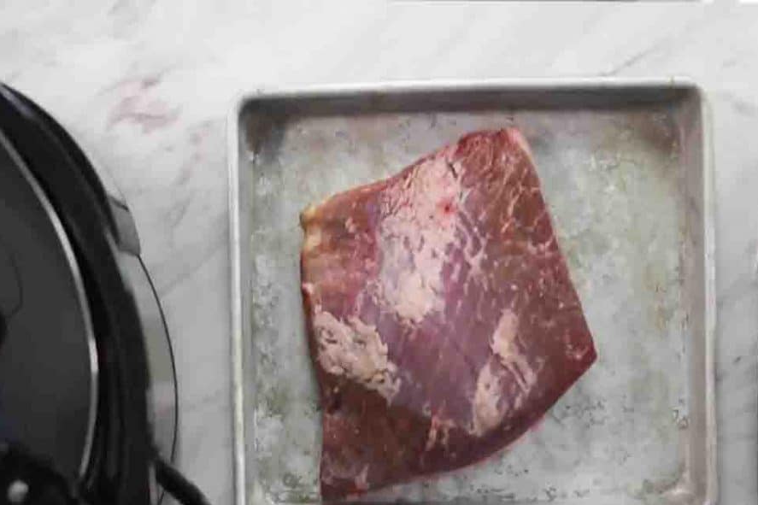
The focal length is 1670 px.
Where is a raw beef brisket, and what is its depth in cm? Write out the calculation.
Position in the image: (437, 315)
Endpoints: (383, 485), (496, 132)
Size in pixels = √((496 − 383)² + (485 − 132)²) = 371 px
Physical size ≈ 21.6 cm
Distance = focal length × physical size ÷ size in pixels = 1670 × 21.6 ÷ 371 = 97.2 cm
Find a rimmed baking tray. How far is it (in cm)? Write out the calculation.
Position in the image: (614, 270)
Endpoints: (232, 267), (712, 330)
Size in pixels = √((712 − 232)² + (330 − 267)²) = 484 px
Physical size ≈ 29.5 cm
Distance = focal length × physical size ÷ size in pixels = 1670 × 29.5 ÷ 484 = 101.8 cm
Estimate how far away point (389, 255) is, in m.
0.969
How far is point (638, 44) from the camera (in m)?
1.016
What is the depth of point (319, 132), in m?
1.020
